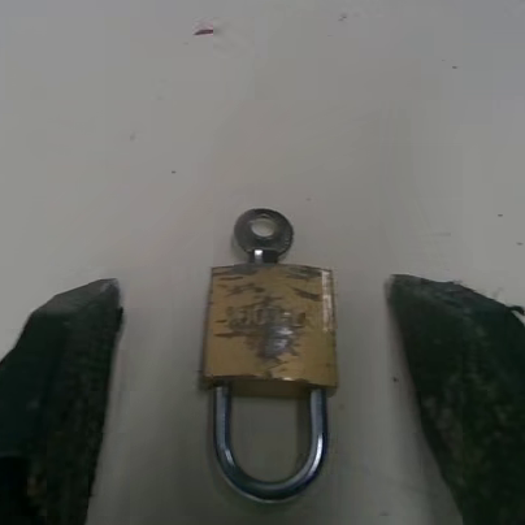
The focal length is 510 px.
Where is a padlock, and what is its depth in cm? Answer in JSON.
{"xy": [269, 335], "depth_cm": 9.1}
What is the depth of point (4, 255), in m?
0.112
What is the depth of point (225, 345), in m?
0.091
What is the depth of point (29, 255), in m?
0.111
